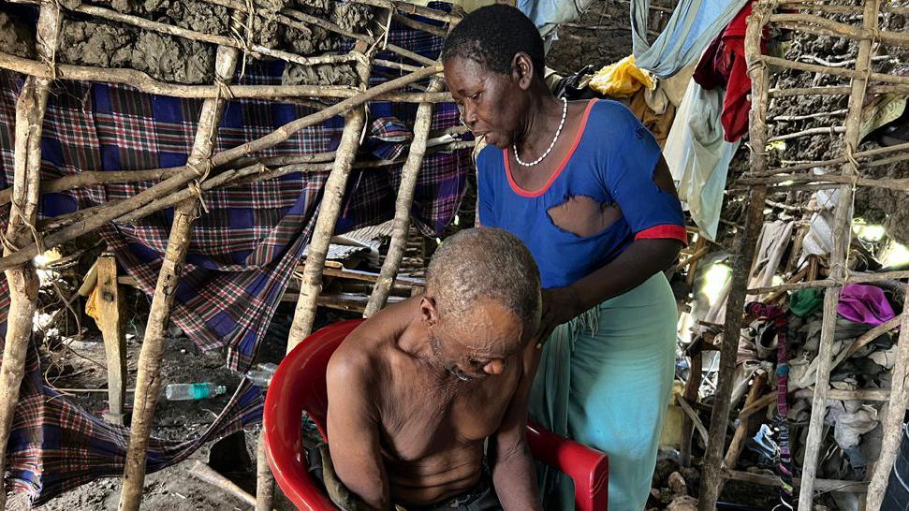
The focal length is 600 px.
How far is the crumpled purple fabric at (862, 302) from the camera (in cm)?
310.0
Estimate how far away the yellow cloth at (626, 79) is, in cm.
364.9
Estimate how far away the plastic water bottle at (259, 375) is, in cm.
268.6
